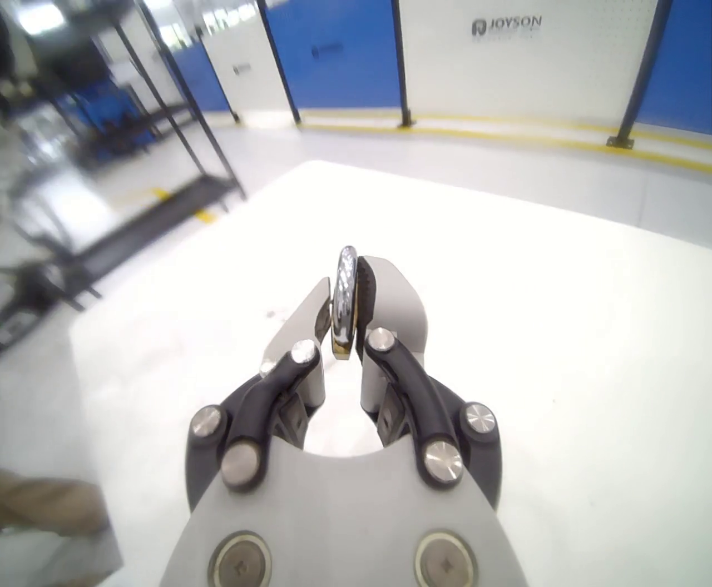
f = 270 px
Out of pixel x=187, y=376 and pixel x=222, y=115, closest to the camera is pixel x=187, y=376.
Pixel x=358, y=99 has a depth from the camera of 2.4 m.
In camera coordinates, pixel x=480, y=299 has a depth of 0.3 m.
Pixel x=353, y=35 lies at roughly 2.0 m from the camera.
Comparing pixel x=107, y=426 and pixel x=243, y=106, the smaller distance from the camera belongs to pixel x=107, y=426.
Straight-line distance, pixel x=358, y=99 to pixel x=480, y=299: 2.7 m.
